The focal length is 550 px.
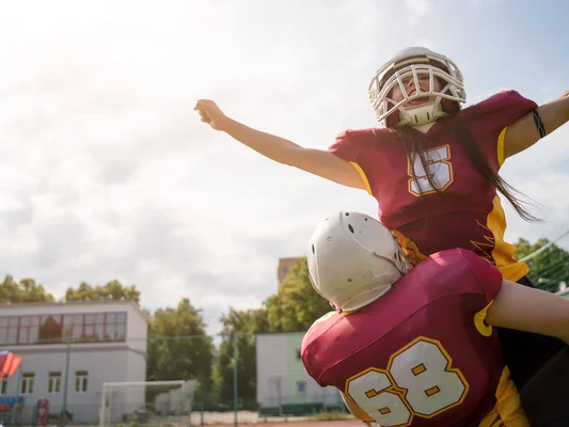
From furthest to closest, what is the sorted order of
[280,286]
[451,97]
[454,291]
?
[280,286] > [451,97] > [454,291]

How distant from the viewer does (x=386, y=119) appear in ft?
7.68

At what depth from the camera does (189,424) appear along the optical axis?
73.2 ft

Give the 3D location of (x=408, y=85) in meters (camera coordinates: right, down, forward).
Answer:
(0.51, -0.52, 2.24)

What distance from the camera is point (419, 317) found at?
162cm

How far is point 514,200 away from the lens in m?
2.14

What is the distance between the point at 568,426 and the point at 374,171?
1129 millimetres

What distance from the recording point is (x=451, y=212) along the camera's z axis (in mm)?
2046

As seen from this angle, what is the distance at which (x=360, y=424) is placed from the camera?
21095 millimetres

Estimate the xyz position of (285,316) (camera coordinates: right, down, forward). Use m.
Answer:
(0.09, 8.58, 45.63)

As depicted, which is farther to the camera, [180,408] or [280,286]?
[280,286]

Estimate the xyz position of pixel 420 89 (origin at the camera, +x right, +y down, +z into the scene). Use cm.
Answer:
(54, -50, 219)

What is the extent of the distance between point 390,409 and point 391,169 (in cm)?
93

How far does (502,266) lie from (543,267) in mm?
9967

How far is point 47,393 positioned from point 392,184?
121 feet

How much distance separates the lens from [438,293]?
1.62m

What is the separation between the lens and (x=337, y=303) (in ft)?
5.96

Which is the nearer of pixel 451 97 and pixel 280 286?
pixel 451 97

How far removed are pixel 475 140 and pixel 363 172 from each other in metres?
0.46

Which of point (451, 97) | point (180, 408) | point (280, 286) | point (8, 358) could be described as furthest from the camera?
point (280, 286)

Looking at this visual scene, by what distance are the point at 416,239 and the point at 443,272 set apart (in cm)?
46

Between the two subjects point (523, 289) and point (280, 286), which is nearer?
point (523, 289)

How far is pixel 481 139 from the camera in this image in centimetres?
215
